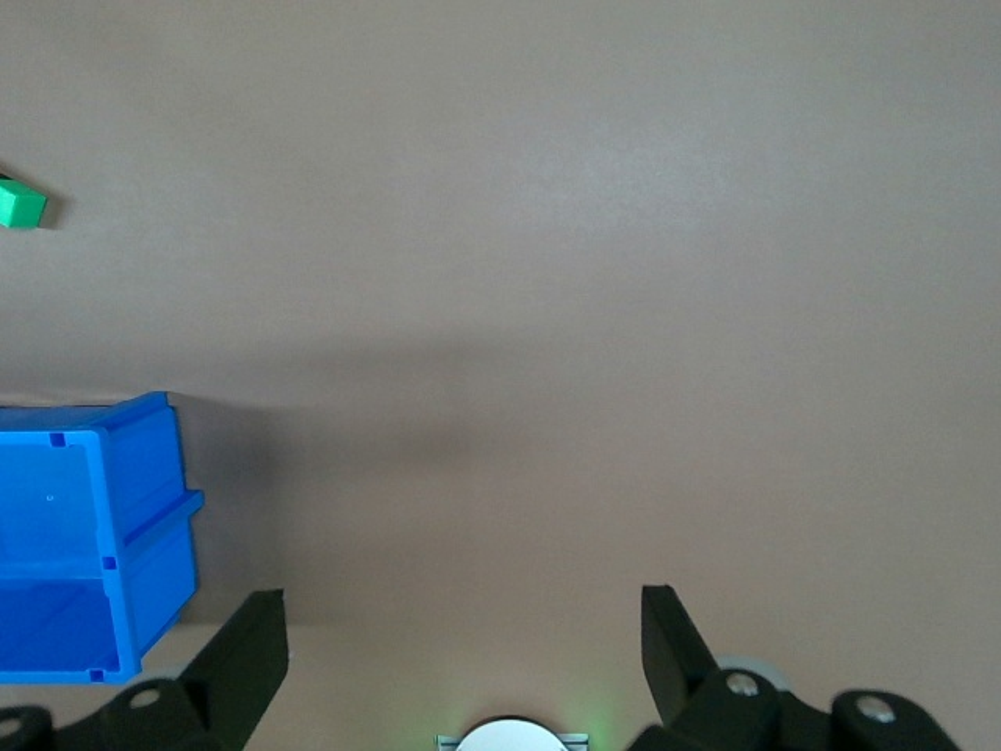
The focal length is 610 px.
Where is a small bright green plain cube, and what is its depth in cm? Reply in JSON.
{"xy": [22, 204], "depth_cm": 59.2}
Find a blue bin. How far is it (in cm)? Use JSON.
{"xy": [99, 507], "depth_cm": 52.8}
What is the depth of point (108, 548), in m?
0.534
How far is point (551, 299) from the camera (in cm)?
61.9
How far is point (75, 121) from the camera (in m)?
0.602
